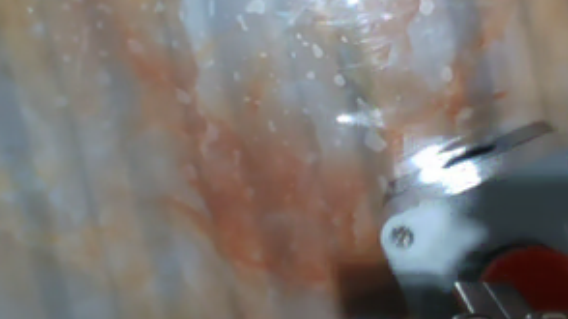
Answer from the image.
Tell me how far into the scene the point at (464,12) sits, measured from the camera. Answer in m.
0.325 m.
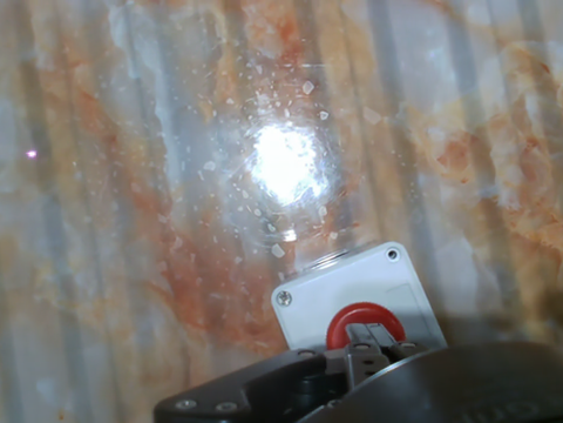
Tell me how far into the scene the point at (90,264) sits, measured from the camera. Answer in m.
0.339 m.
